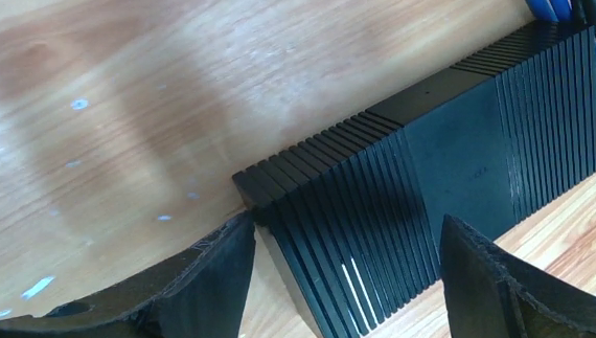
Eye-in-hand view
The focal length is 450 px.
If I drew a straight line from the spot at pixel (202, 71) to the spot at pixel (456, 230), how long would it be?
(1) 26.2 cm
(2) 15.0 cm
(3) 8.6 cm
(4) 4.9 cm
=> 3
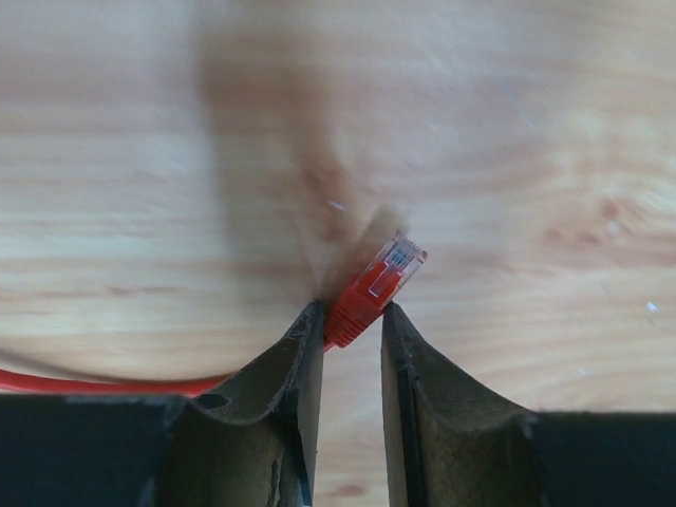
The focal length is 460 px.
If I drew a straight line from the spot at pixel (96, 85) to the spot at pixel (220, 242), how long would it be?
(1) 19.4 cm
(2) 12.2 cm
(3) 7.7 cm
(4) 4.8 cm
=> 4
